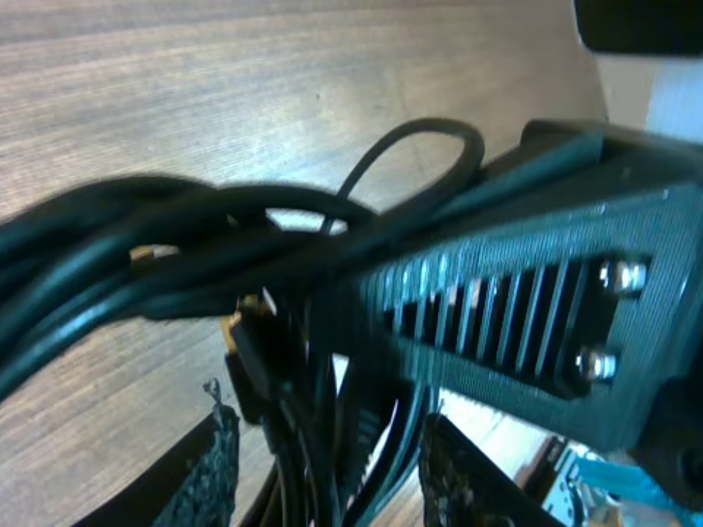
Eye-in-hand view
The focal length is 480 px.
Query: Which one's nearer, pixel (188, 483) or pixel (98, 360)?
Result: pixel (188, 483)
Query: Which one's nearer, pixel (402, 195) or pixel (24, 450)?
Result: pixel (24, 450)
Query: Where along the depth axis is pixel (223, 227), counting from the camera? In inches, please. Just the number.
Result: 4.1
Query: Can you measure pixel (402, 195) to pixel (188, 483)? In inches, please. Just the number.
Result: 13.6
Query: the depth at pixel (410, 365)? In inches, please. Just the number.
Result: 4.1
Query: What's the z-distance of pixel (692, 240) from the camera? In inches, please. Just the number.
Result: 3.6
